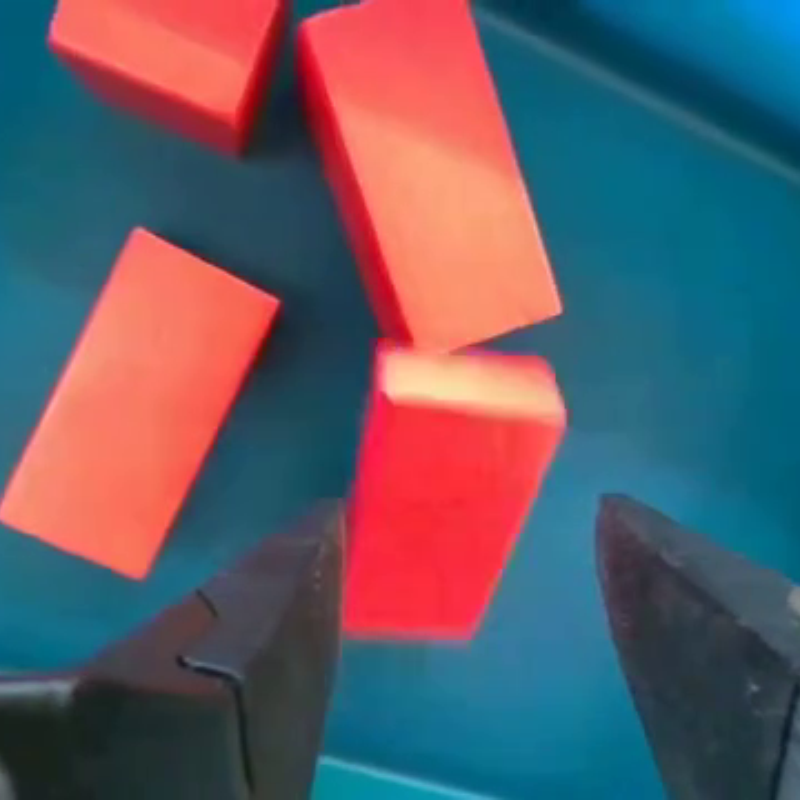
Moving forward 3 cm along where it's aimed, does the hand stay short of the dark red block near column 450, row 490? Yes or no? no
